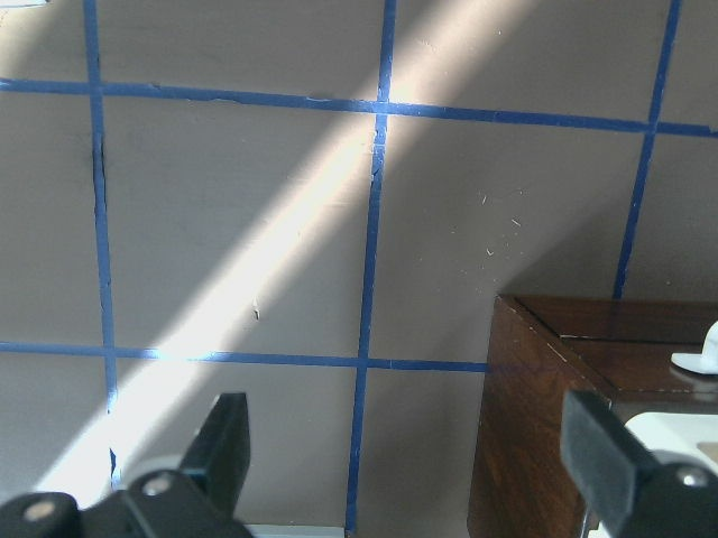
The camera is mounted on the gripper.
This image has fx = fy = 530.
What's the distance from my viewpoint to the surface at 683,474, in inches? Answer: 3.8 in
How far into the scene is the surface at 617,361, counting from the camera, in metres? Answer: 0.347 m
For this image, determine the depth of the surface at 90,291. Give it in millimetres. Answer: 469 mm
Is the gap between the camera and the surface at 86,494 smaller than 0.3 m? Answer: No
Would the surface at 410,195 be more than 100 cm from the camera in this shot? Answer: No
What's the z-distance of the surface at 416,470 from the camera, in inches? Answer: 21.1 in
